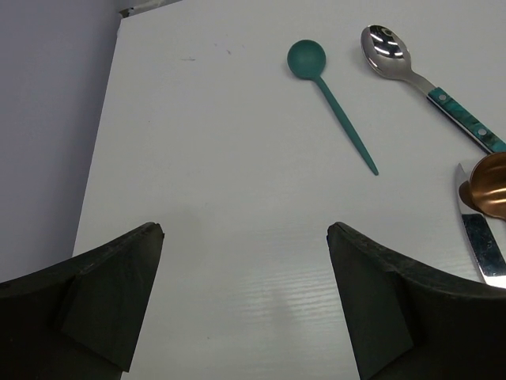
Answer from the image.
Input: Relative to the hand, does the copper spoon at pixel [487, 182] fall on the left or right?
Output: right
Input: Relative to the hand, does the silver spoon at pixel [387, 55] fall on the left or right?
Output: right
Input: Relative to the hand, does the teal-patterned handle at pixel [491, 142] fall on the left or right?
Output: right
Input: Relative to the hand, does the teal handle at pixel [341, 116] fall on the left or right?
Output: right
Input: Relative to the hand, does the teal spoon at pixel [306, 55] fall on the left or right?
Output: right
Input: How much does the wrist need to advance for the fingertips to be even with the copper spoon at pixel [487, 182]?
Output: 7.0 cm
